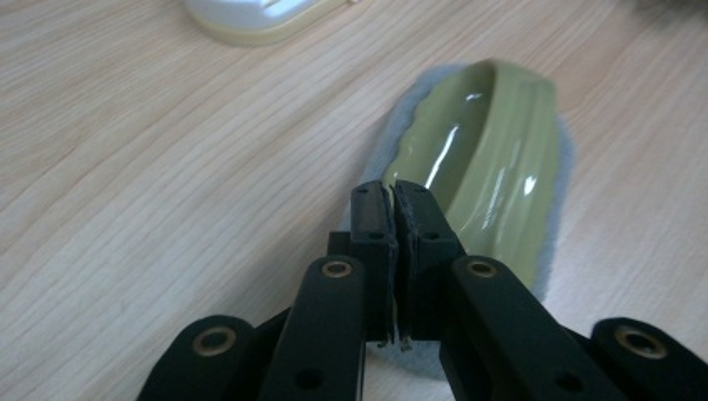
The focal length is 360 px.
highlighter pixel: no highlighter in view
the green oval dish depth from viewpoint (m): 0.130
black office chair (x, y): no black office chair visible
